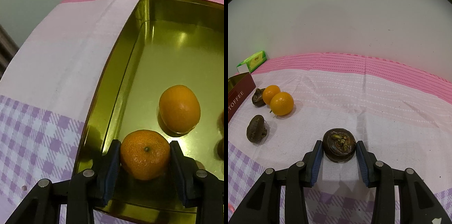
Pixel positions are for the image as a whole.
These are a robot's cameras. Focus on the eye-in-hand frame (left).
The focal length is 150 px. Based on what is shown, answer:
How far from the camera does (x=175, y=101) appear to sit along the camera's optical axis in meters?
0.11

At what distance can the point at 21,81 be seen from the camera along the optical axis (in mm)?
212

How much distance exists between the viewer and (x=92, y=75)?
0.18 metres

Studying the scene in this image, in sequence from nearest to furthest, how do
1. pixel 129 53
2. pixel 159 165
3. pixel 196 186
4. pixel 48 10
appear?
pixel 196 186
pixel 159 165
pixel 129 53
pixel 48 10

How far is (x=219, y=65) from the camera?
0.14 meters

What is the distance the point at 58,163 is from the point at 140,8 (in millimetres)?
200

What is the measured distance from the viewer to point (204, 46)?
0.514ft

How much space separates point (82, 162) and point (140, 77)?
0.11 m

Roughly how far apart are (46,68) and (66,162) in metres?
0.14

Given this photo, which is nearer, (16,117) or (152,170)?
(152,170)

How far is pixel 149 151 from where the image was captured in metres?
0.10

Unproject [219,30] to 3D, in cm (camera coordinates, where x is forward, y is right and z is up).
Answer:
(15.8, 14.9, 11.8)

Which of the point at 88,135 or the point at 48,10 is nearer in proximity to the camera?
the point at 88,135

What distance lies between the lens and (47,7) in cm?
46.6

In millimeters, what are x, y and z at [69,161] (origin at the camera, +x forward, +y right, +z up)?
(146, -45, -50)

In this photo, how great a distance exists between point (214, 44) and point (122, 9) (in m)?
0.16

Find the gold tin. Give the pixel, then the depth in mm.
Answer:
[118,74], 145 mm

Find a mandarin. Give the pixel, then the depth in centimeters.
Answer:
(145,154), 10.0 centimeters

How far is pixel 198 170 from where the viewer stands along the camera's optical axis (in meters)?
0.07
